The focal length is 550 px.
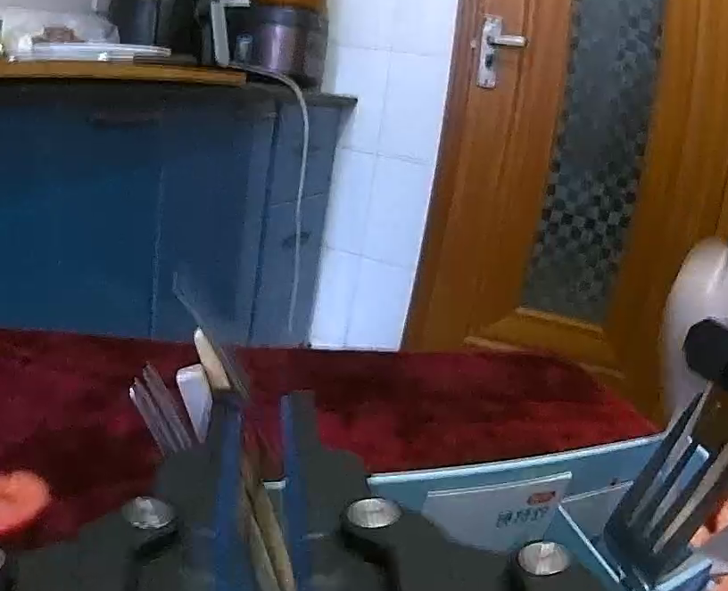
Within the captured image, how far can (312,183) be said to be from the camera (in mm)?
1431

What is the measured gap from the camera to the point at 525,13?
1.195m

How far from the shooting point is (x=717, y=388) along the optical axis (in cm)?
16.8

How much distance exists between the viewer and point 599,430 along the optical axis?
1.314ft

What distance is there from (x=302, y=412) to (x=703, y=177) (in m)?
1.466

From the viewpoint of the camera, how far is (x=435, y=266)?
4.763 feet

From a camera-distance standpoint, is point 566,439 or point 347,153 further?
point 347,153

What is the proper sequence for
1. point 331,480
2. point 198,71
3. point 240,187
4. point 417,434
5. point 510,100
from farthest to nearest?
point 510,100 → point 240,187 → point 198,71 → point 417,434 → point 331,480

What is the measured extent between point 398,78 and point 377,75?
2.38 inches

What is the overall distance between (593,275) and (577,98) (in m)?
0.454

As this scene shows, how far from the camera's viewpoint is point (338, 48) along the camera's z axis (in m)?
1.450

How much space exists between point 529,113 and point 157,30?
0.888 meters

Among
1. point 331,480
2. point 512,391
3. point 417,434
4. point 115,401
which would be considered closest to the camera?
point 331,480

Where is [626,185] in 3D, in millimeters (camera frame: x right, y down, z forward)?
(685, -265, 1286)

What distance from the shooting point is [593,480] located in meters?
0.189

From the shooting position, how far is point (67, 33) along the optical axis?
31.52 inches

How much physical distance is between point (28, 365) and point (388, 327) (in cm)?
136.5

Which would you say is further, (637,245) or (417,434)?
(637,245)

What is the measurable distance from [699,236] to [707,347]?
1.355m

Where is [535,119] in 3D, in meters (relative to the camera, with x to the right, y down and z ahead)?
(0.438, -0.425, 1.276)

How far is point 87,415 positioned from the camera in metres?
0.298

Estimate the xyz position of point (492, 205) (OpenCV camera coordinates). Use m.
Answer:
(0.330, -0.223, 1.368)

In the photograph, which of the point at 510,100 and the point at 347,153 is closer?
the point at 510,100
